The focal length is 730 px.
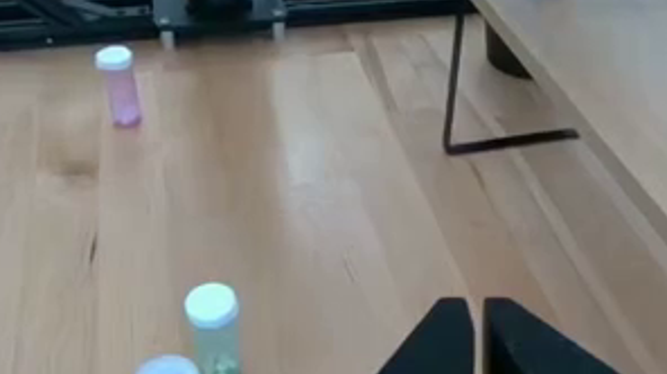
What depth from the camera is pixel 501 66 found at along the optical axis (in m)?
0.700

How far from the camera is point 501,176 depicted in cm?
57.6

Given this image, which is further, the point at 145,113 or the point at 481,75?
the point at 481,75

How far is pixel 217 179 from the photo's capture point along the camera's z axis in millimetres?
573

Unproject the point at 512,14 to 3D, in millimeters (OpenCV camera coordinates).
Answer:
(117, -112, 469)

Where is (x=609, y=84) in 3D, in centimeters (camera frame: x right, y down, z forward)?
(15.7, -5.8, 40.2)

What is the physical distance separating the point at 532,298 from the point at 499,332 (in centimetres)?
40.0

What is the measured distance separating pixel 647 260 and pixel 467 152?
0.565 feet

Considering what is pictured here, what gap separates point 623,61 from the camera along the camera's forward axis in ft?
1.388

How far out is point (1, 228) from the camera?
20.88 inches

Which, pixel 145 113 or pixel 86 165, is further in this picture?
pixel 145 113

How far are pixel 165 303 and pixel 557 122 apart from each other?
0.372 m

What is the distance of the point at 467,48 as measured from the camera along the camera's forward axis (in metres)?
0.742

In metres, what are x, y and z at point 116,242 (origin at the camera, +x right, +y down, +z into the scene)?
(-0.150, 0.039, 0.520)

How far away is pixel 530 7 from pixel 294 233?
224 millimetres

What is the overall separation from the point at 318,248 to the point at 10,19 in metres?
0.446

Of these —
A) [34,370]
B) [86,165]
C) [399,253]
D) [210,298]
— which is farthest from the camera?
[86,165]

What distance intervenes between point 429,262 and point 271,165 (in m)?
0.159

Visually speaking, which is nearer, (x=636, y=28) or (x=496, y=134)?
(x=636, y=28)

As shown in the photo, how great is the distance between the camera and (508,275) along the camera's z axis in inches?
19.31

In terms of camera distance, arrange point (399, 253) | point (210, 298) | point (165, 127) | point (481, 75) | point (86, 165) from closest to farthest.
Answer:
point (210, 298)
point (399, 253)
point (86, 165)
point (165, 127)
point (481, 75)

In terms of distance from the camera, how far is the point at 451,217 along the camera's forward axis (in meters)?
0.538

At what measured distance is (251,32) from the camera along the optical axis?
75.9cm
